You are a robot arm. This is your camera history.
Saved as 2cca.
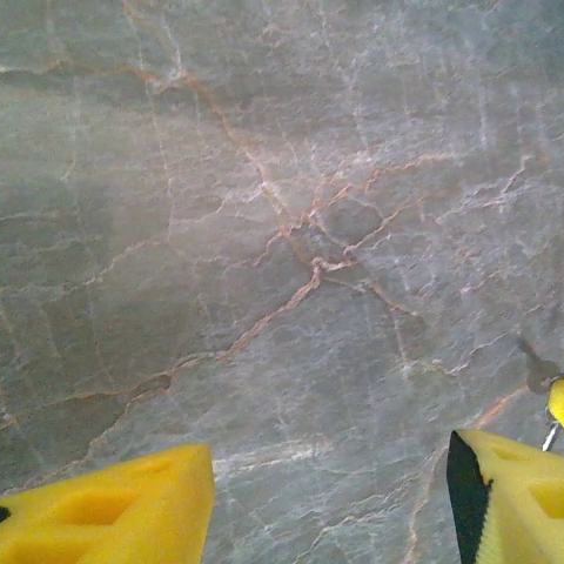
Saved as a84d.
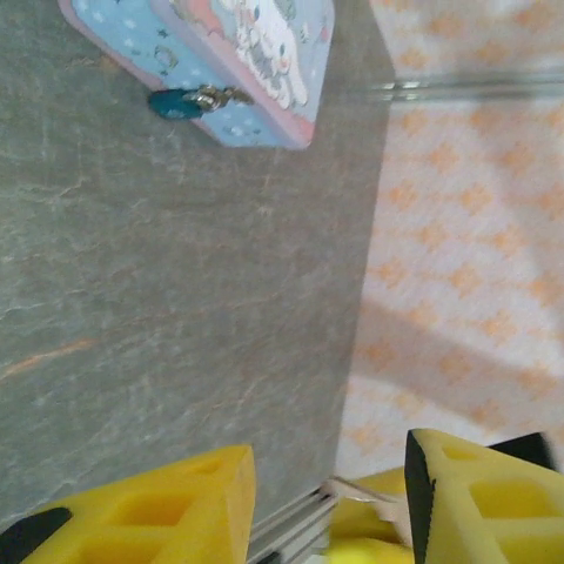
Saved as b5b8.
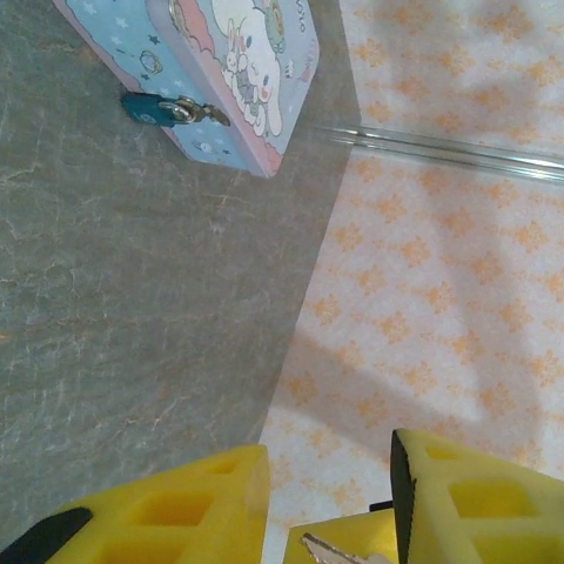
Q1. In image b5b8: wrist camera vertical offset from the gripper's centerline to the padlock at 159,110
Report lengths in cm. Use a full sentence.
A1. In the tool frame, the padlock at 159,110's up/down displacement from the approach line is 4.3 cm up.

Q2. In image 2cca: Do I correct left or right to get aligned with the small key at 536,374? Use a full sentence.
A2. Horizontally, the small key at 536,374 is offset from the gripper to the right.

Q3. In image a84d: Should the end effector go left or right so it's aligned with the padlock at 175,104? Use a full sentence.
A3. Relative to the gripper, the padlock at 175,104 is on the left.

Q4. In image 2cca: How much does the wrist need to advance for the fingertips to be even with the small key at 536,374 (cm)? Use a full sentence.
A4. Ignoring sideways offset, the small key at 536,374 is ahead of the fingertips along the gripper's pointing direction by 10.3 cm.

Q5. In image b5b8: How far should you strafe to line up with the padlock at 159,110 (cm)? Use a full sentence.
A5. The lateral offset of the padlock at 159,110 from the gripper fingertips is 11.0 cm left.

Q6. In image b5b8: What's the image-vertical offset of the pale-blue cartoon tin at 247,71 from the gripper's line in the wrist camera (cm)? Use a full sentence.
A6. Aligning the fingers with the pale-blue cartoon tin at 247,71, as seen in the wrist camera, takes a vertical move of 6.6 cm up.

